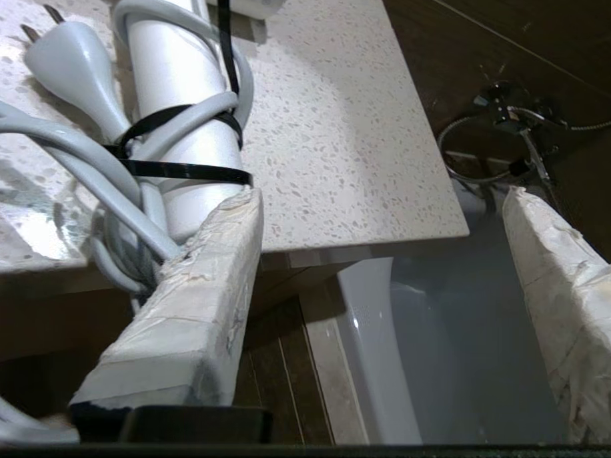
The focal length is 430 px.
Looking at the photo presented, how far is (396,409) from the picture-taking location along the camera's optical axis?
1.730 feet

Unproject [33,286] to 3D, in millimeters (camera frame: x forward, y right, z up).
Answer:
(179, -106, -22)

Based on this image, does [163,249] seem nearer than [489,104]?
Yes

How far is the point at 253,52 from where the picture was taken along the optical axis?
0.935ft

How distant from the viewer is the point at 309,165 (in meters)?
0.272

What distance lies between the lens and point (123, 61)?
225 millimetres

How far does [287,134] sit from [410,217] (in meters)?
0.109

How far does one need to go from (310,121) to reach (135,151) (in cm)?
14.6

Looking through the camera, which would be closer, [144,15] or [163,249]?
[163,249]

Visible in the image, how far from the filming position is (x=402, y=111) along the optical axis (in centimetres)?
36.1

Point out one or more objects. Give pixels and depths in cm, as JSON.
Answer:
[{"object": "speckled stone countertop", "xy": [335, 132], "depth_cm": 29.8}, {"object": "smooth white hair dryer", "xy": [177, 99], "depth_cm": 17.8}]

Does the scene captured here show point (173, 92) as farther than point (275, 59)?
No

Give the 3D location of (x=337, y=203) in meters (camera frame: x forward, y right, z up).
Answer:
(0.272, 0.021, 0.016)

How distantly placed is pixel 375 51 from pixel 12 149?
291 mm

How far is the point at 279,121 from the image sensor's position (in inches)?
10.73

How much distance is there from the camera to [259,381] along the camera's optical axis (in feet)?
1.904

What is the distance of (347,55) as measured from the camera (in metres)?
0.346

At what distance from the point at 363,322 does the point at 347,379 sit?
0.250 ft
